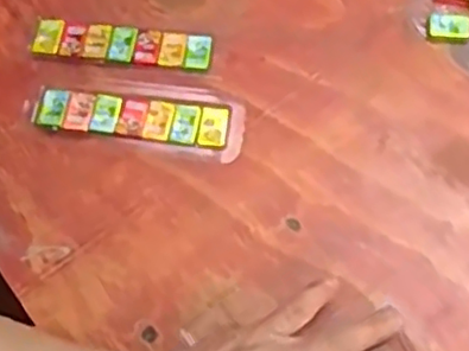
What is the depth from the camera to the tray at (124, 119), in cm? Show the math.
Opposite edges: (40, 95), (243, 131)
Physical span across the view ≈ 13.0 cm
Apparent span = √((243 − 40)² + (131 − 95)²) = 206 px
Focal length ≈ 720 px
Depth = focal length × physical span ÷ apparent span = 720 × 13.0 ÷ 206 = 45.4 cm
